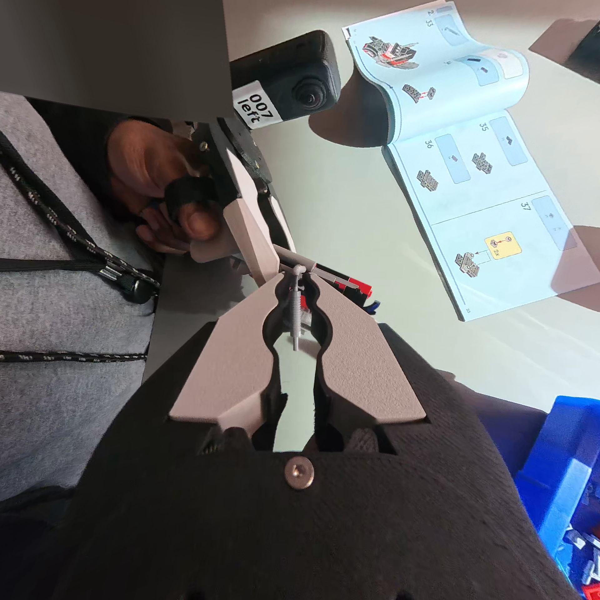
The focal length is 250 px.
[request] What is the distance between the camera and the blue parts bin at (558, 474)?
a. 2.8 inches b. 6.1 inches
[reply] b.
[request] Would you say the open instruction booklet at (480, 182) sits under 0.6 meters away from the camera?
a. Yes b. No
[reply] a.
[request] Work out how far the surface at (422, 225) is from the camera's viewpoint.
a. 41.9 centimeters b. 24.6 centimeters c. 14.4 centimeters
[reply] b.
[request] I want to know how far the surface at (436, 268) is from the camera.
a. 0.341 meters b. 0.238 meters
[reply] b.
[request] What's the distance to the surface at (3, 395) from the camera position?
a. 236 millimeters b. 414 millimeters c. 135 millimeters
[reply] c.
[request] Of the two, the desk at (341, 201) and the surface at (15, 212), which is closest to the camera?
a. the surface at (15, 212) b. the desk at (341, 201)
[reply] a.
